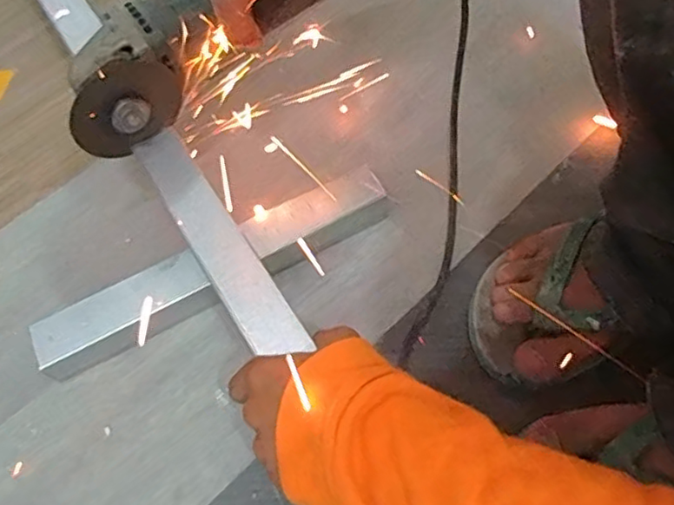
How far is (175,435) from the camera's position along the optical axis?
0.45 m

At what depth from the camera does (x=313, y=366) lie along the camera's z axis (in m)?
0.35

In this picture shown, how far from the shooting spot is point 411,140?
58.3 centimetres

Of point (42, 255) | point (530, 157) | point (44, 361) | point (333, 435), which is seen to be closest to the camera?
point (333, 435)

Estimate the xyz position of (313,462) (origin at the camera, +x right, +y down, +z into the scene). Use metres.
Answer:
(-0.012, 0.112, 0.329)

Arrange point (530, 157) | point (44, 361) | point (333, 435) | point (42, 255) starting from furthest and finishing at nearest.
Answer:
1. point (530, 157)
2. point (42, 255)
3. point (44, 361)
4. point (333, 435)

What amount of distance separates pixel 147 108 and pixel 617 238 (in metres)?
0.35

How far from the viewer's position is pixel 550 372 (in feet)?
1.46

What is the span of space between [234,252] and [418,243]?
0.553ft

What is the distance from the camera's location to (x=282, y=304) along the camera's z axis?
413mm

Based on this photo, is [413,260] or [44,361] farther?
[413,260]

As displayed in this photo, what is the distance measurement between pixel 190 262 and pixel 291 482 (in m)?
0.20

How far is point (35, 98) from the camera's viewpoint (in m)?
0.60

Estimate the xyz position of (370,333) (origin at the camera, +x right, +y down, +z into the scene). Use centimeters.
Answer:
(2.6, 6.5, 49.2)

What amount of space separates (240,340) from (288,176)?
0.16m

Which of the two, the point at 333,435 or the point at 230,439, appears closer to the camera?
the point at 333,435

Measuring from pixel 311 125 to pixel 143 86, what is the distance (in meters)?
0.18

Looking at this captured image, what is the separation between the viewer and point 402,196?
546mm

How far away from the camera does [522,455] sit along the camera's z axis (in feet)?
0.89

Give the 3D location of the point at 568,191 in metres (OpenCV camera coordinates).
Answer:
(0.202, -0.054, 0.548)

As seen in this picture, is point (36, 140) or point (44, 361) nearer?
point (44, 361)

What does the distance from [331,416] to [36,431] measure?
0.26m

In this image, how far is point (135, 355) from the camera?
1.563 feet
